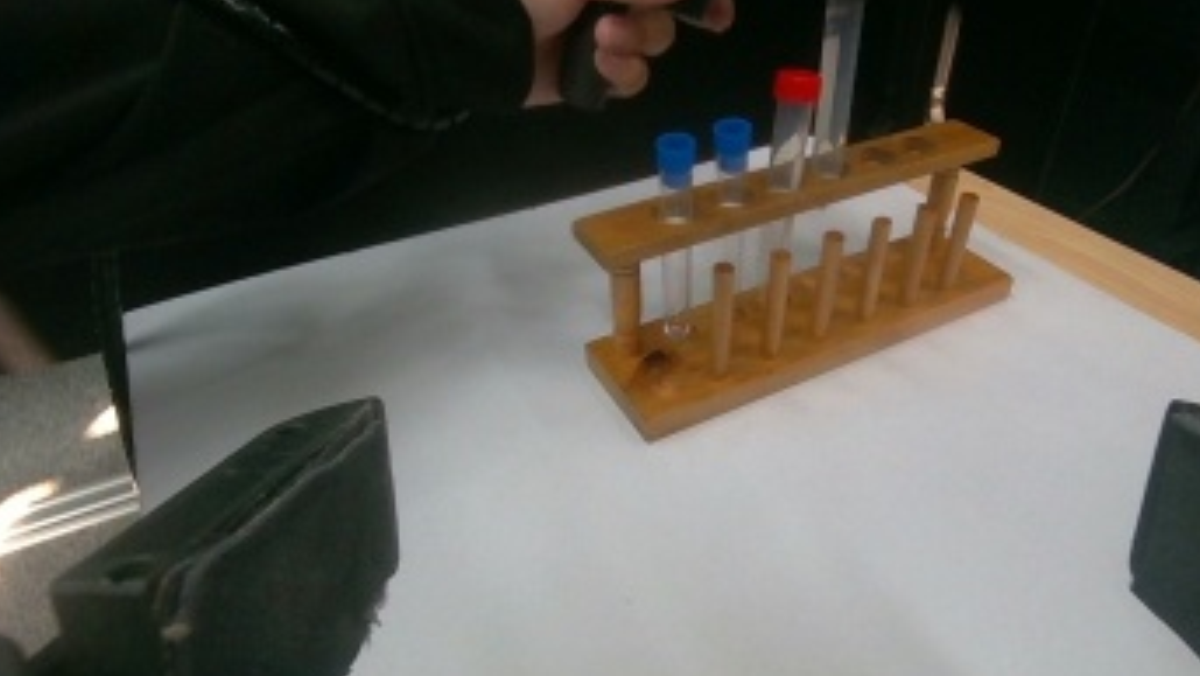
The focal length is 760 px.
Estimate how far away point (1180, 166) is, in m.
1.373
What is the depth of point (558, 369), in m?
0.396
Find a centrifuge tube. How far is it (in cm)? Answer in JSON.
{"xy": [673, 145], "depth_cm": 32.3}
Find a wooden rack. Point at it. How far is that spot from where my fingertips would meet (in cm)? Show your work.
Where the fingertips would meet: at (744, 428), depth ~ 11.2 cm
Wooden rack: at (781, 330), depth ~ 37.0 cm
Forward = object depth - fingertip depth = 37.0 - 11.2 = 25.8 cm
Right of the fingertips ~ 3.9 cm
Down from the fingertips ~ -3.2 cm
Distance = sqrt(forward**2 + right**2 + down**2) = sqrt(25.8**2 + 3.9**2 + (-3.2)**2) = 26.3 cm
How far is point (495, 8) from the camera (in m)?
0.321
